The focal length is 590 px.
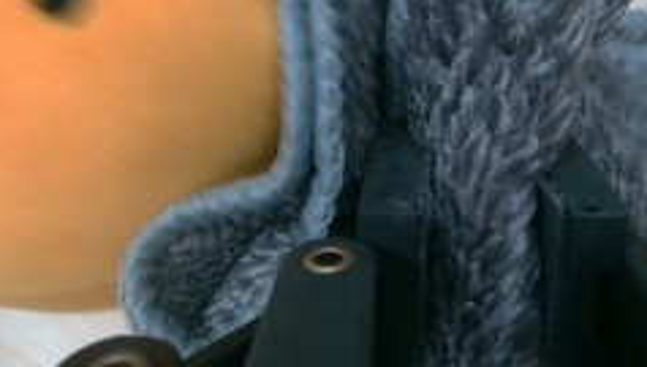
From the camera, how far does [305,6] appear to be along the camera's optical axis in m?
0.087

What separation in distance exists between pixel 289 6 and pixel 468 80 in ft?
0.097

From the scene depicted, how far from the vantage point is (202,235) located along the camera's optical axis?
0.296 feet

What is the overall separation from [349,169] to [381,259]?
0.057 feet

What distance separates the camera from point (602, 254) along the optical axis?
70 millimetres

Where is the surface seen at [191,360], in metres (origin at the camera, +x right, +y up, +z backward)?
(-0.014, -0.019, -0.070)

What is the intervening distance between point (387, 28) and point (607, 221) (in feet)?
0.134

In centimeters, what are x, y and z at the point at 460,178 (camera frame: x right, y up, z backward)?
(1.9, 0.1, -7.9)

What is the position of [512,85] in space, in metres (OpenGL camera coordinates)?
(0.025, 0.013, -0.076)

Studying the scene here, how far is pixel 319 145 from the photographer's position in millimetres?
87

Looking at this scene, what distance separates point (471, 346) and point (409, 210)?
2.1cm

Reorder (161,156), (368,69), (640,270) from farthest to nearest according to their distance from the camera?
(161,156), (368,69), (640,270)

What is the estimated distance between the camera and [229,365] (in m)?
0.072

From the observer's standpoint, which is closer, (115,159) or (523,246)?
(523,246)

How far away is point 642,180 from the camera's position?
4.04 inches

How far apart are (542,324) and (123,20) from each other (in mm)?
84

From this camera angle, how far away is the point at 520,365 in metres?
0.078

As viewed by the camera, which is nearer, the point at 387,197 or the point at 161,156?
the point at 387,197

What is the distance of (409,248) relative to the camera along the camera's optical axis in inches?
2.91

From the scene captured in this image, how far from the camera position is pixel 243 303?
0.296 feet

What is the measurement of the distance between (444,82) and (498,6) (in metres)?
0.013

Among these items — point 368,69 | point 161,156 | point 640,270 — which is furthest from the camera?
point 161,156
